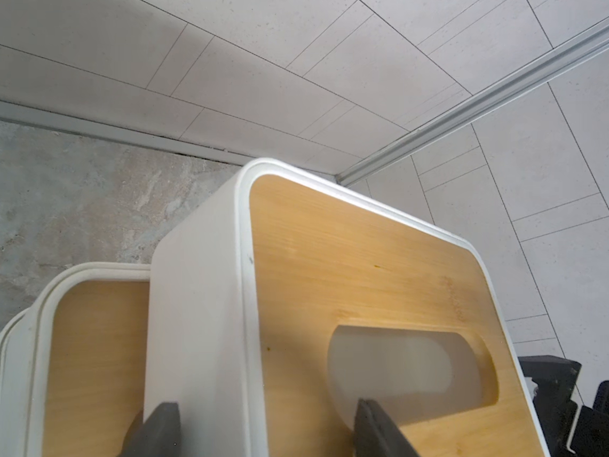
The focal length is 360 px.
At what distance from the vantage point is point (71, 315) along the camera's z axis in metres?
0.113

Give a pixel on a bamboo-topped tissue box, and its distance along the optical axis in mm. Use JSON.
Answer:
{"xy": [354, 273], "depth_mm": 123}

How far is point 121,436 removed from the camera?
0.116 m

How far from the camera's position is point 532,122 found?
677 mm

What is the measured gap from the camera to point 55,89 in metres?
0.415

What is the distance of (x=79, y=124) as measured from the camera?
448mm

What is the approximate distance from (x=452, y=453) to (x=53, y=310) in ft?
0.451

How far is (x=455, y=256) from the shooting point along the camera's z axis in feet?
0.602

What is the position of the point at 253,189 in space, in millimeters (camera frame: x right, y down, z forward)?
(-16, -11, 107)

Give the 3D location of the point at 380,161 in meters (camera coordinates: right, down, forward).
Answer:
(0.172, -0.146, 0.841)

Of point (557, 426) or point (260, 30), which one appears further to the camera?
point (260, 30)

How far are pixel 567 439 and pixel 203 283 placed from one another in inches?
10.78

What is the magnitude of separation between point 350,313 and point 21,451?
3.94 inches

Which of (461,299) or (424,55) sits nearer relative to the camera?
(461,299)

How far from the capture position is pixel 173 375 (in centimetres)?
10.0

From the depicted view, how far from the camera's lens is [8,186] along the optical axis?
36.9 centimetres

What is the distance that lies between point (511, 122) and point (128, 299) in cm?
75.2

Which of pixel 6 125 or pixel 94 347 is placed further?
pixel 6 125
